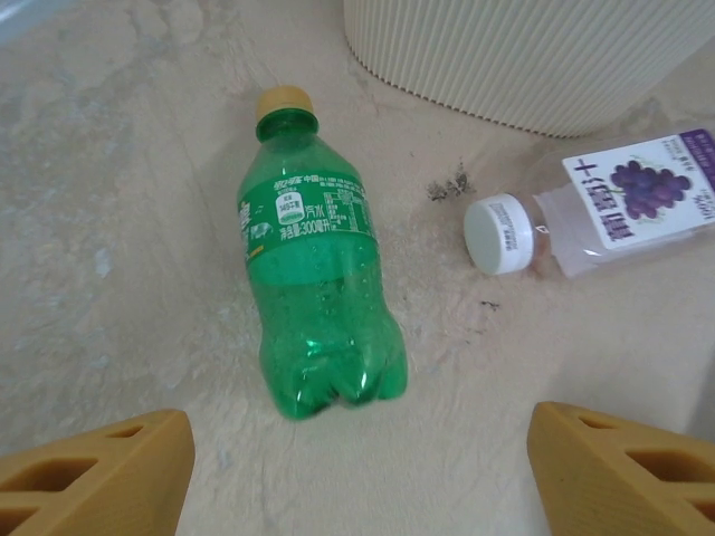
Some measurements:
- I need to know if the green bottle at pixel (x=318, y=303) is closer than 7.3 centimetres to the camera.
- No
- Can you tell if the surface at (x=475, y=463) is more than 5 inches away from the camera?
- Yes
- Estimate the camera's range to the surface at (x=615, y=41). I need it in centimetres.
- 20.3 centimetres
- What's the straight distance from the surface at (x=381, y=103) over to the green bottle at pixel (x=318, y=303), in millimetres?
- 159 millimetres
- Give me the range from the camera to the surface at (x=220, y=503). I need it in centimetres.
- 19.5 centimetres
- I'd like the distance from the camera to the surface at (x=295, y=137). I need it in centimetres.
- 20.8 centimetres
